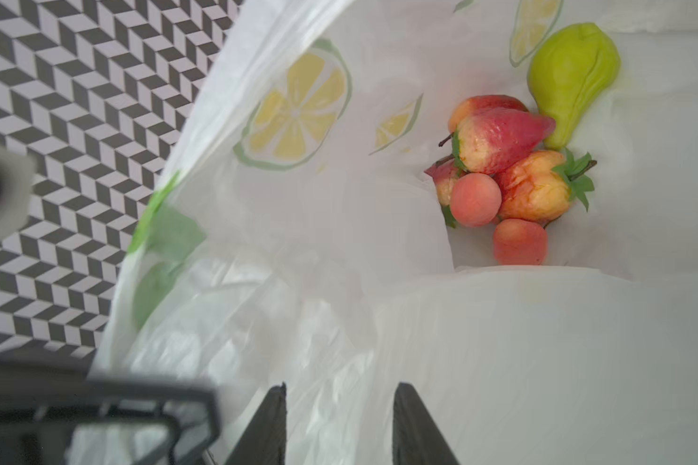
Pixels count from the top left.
the fruit seen at 575,66 L/R of the fingertips = Right.
tool-frame up/down offset to the fruit seen at 575,66 = 68 mm up.
the fruit seen at 575,66 depth along approach from the jaw tips = 222 mm.
